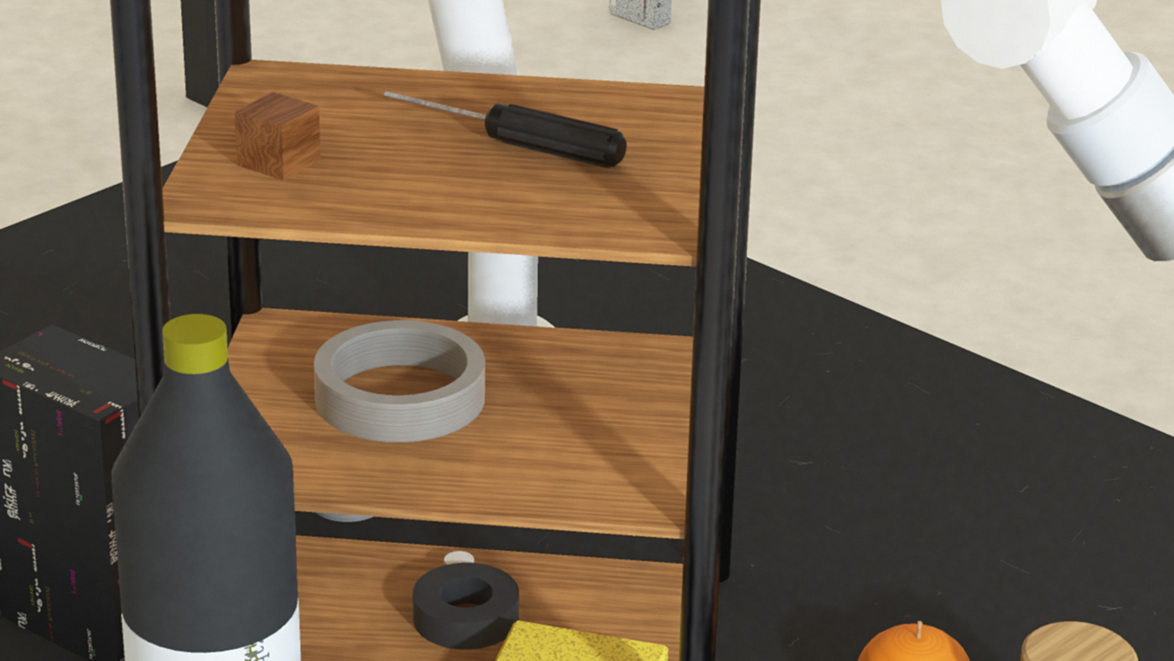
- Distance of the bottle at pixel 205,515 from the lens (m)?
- 1.28 m
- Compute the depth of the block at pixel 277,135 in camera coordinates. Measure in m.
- 1.38 m
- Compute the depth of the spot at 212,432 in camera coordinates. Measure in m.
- 1.28 m
